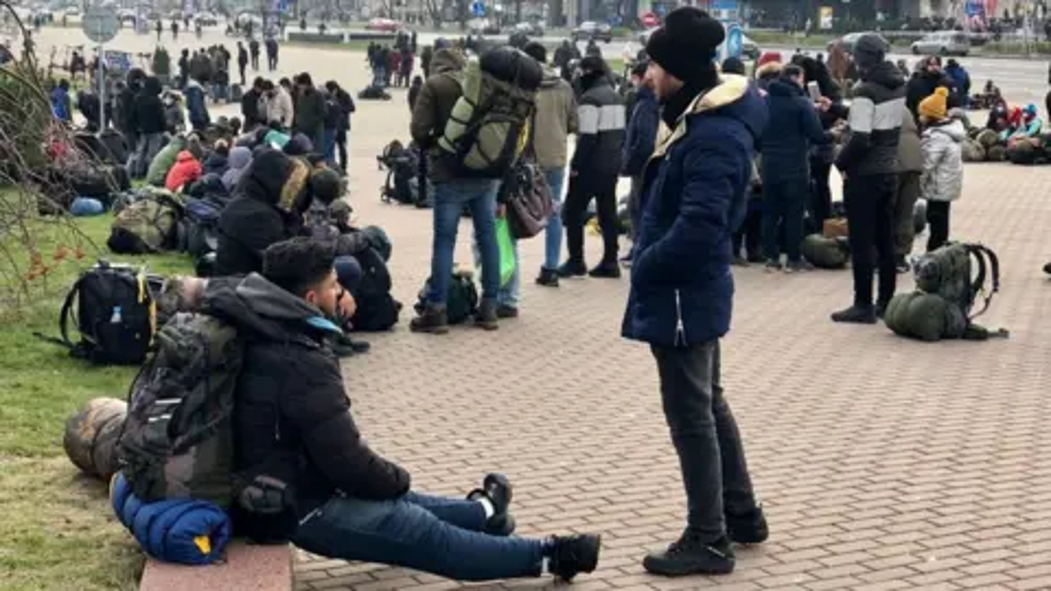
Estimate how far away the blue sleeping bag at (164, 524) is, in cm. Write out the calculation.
Opposite edges: (110, 498), (231, 539)
True size ≈ 39.6 cm
Size in the image = √((231 − 110)² + (539 − 498)²) = 128 px
Focal length ≈ 1620 px
Distance from the camera = focal length × true size / size in the image = 1620 × 39.6 / 128 = 501.2 cm
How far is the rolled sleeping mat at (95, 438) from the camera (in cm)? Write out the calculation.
Opposite edges: (104, 396), (104, 481)
True size ≈ 35.5 cm
Size in the image = 481 − 396 = 85 px
Distance from the camera = focal length × true size / size in the image = 1620 × 35.5 / 85 = 676.6 cm
